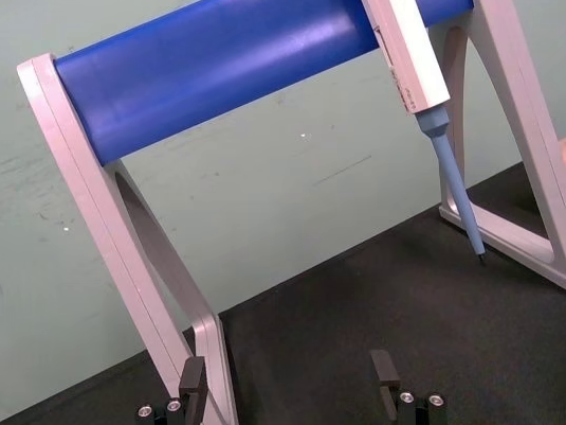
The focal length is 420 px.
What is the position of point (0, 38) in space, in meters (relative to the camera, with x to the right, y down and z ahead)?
(-0.382, -0.235, 0.551)

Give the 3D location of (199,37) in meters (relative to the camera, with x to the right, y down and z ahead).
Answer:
(-0.052, -0.109, 0.260)

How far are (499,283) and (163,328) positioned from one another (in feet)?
0.800

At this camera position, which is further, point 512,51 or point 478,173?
point 478,173

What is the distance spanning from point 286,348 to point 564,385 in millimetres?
191

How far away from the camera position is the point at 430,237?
1.316ft

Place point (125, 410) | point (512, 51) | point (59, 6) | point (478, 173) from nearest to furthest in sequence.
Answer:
1. point (512, 51)
2. point (125, 410)
3. point (59, 6)
4. point (478, 173)

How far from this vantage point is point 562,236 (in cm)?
27.4

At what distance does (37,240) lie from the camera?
0.624 meters

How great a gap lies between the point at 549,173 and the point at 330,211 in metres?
0.455

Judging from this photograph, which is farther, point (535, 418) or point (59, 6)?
point (59, 6)

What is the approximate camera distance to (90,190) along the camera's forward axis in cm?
25.6

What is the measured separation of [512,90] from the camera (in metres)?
0.271

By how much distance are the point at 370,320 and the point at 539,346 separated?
0.382ft

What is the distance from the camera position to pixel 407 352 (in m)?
0.292

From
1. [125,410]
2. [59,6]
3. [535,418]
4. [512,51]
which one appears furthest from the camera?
[59,6]

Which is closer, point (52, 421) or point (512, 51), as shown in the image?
point (512, 51)

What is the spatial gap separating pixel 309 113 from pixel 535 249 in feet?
1.398

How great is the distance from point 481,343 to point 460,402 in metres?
0.047

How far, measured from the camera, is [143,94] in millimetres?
259

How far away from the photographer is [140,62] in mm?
258

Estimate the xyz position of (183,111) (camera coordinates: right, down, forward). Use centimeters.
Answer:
(-6.2, -6.3, 26.1)

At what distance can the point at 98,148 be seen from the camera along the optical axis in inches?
10.21
